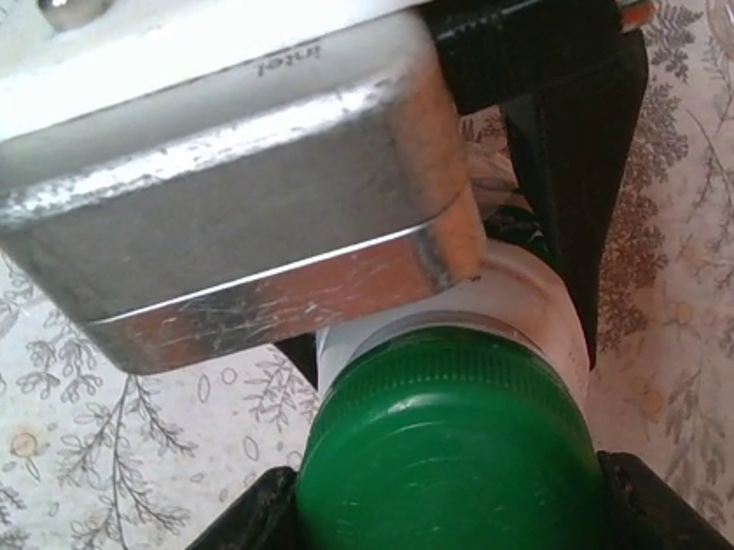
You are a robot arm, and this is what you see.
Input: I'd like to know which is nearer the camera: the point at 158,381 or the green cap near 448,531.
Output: The green cap near 448,531
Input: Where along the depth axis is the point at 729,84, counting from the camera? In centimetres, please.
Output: ~33.6 cm
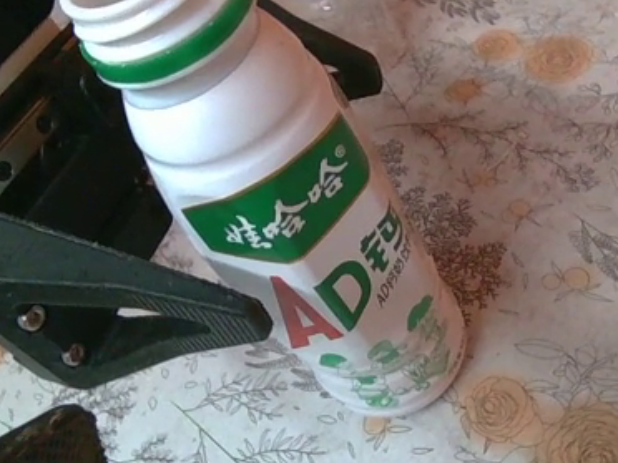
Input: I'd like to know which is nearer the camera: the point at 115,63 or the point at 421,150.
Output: The point at 115,63
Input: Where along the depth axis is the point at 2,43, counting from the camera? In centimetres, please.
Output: ~17.8 cm
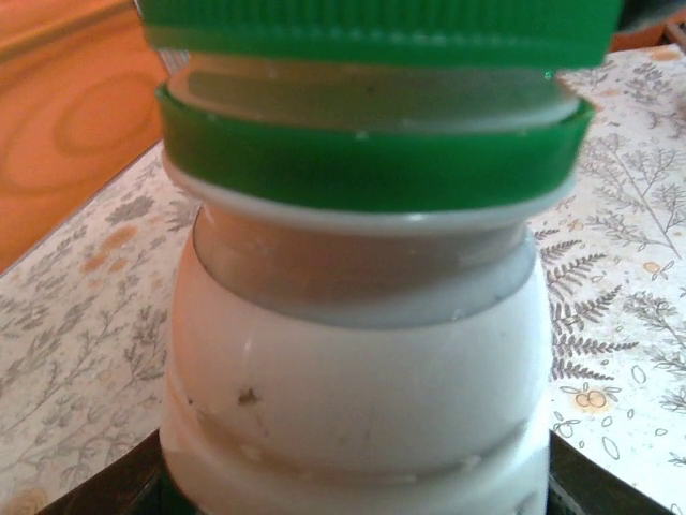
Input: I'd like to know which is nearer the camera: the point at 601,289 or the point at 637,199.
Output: The point at 601,289
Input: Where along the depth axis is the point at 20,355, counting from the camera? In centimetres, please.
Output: ~34.7 cm
